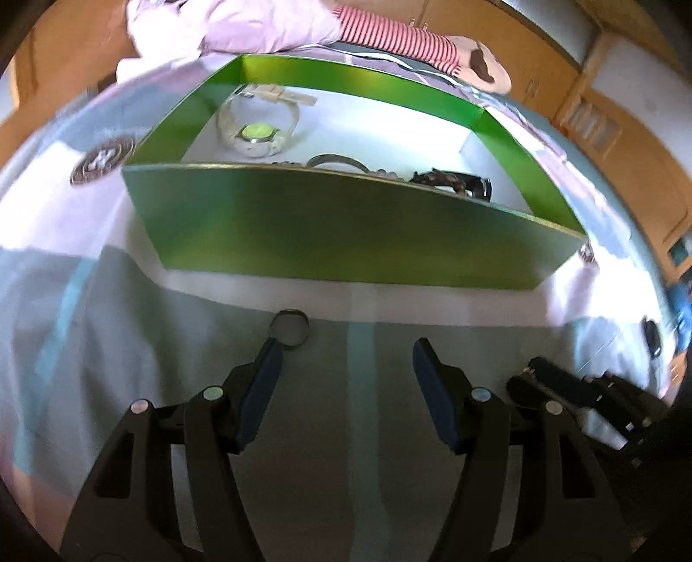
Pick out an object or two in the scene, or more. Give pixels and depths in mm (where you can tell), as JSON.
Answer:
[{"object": "plain dark ring", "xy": [291, 329]}, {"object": "thin bangle", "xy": [335, 160]}, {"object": "green box", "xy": [346, 225], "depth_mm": 109}]

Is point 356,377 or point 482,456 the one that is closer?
point 482,456

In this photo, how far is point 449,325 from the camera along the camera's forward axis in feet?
0.491

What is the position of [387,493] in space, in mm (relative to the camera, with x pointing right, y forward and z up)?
(20, 92, -102)

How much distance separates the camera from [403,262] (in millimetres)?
136

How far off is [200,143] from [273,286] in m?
0.116

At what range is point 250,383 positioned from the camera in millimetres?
79

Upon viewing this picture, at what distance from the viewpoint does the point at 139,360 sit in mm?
90

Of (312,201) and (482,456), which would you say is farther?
(312,201)

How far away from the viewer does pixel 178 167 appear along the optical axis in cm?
7.5

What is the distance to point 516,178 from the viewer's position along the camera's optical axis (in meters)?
0.201

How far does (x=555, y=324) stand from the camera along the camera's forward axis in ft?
0.568

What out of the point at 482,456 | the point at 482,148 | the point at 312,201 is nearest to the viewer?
the point at 482,456

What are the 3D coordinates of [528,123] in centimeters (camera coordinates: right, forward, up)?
(55.1, 56.3, 45.7)

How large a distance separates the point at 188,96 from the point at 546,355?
29.7 centimetres

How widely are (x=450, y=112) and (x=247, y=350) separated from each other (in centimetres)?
29.9

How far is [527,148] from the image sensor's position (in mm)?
427

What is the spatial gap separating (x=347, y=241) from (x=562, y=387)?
0.544 ft
